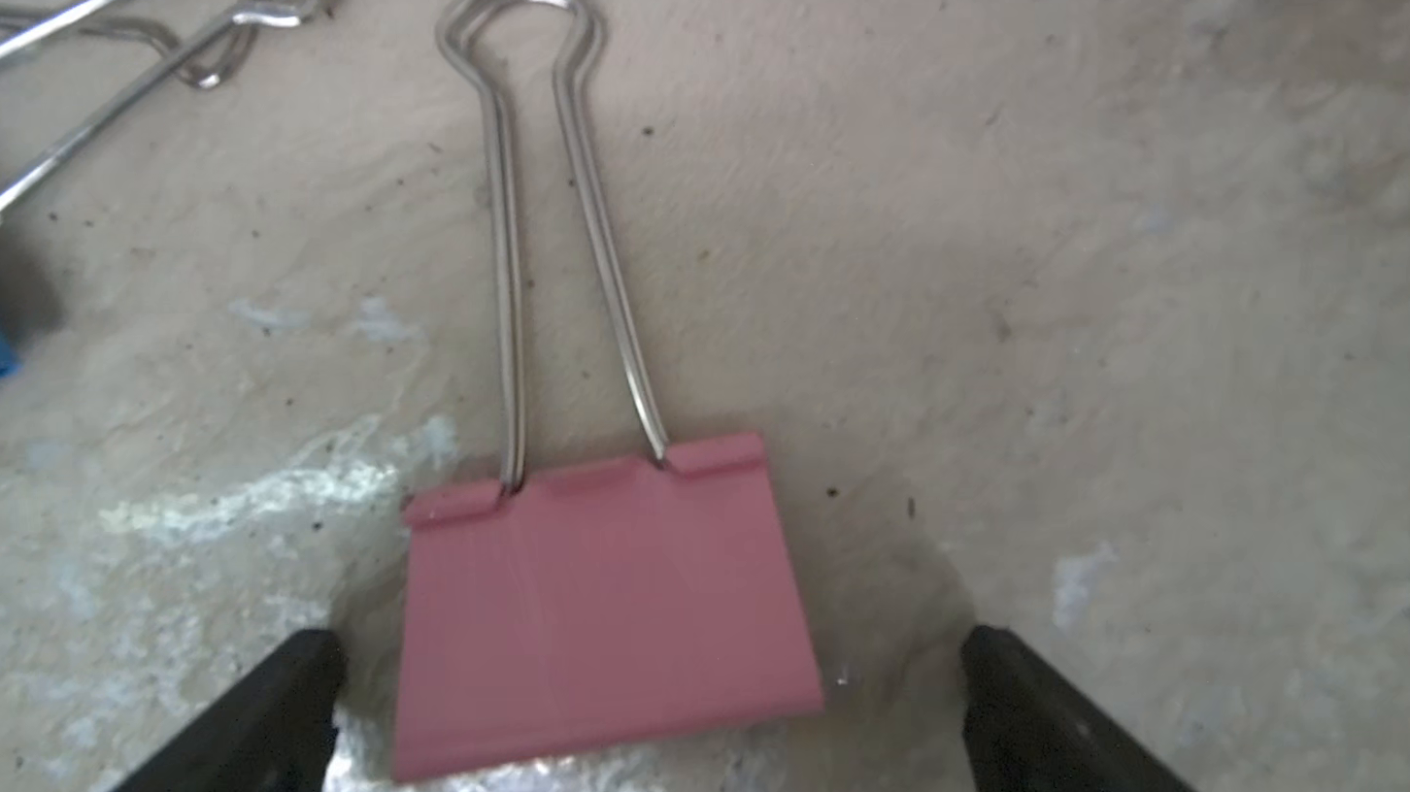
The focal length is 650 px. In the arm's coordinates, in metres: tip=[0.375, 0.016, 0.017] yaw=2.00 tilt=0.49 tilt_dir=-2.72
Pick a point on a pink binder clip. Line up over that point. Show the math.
Pink binder clip: pixel (597, 610)
Spot straight below the gripper: (656, 672)
Offset right in the picture ~ -0.008 m
Offset up in the picture ~ 0.012 m
Picture right, in the arm's axes = (cos(yaw), sin(yaw)) = (cos(2.00), sin(2.00)) = (-0.416, 0.909)
Picture up, in the arm's axes = (-sin(yaw), cos(yaw)) = (-0.909, -0.416)
Move = offset right * picture right + offset up * picture up = -0.008 * (-0.416, 0.909) + 0.012 * (-0.909, -0.416) = (-0.008, -0.012) m
Goal = tip + move = (0.375, 0.016) + (-0.008, -0.012) = (0.367, 0.004) m
Distance to move = sqrt((-0.008)**2 + (-0.012)**2) = 0.014 m
Lined up to begin with (within 0.02 m)? 0.014 < 0.02, so yes
